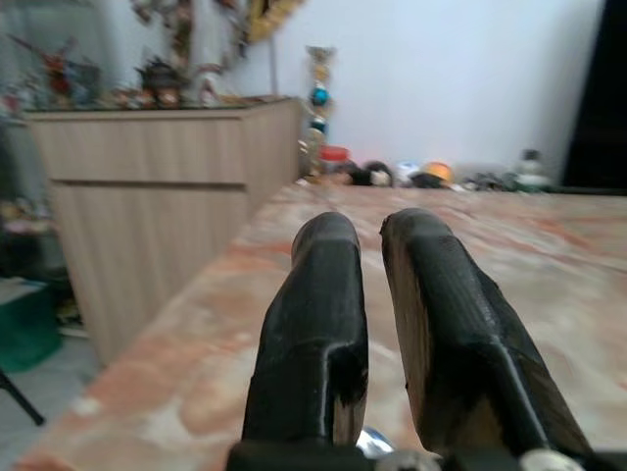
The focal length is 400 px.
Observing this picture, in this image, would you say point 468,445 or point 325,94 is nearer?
point 468,445

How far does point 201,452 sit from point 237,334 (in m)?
0.130

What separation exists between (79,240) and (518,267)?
1.048 meters

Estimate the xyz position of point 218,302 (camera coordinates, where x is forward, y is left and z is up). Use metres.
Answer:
(0.428, 0.102, -0.077)

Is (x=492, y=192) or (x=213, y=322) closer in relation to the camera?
(x=213, y=322)

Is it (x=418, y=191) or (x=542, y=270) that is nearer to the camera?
(x=542, y=270)

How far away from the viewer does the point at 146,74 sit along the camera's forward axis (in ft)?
3.164

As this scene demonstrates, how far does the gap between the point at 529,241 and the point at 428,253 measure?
0.581 meters

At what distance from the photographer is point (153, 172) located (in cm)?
93.6

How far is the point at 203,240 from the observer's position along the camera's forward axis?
98.7 cm

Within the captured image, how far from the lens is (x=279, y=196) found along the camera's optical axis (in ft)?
2.613

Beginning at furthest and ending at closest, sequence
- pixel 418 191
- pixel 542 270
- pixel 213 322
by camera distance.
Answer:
pixel 418 191, pixel 542 270, pixel 213 322

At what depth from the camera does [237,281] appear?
472 mm

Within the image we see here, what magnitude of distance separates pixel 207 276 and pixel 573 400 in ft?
1.271

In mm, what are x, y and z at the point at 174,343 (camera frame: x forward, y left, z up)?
(360, 127, -103)

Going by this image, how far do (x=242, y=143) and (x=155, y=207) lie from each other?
29.0cm

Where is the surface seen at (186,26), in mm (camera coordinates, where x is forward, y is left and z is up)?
(1087, 352, 578)

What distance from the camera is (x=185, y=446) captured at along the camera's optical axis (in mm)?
259

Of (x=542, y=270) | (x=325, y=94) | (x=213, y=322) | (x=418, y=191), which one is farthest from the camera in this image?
(x=325, y=94)

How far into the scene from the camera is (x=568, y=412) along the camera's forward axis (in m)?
0.061

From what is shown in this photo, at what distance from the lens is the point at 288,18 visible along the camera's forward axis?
127.7 centimetres

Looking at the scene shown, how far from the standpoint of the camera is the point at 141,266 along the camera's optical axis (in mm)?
1051

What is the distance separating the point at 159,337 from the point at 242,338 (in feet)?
0.262
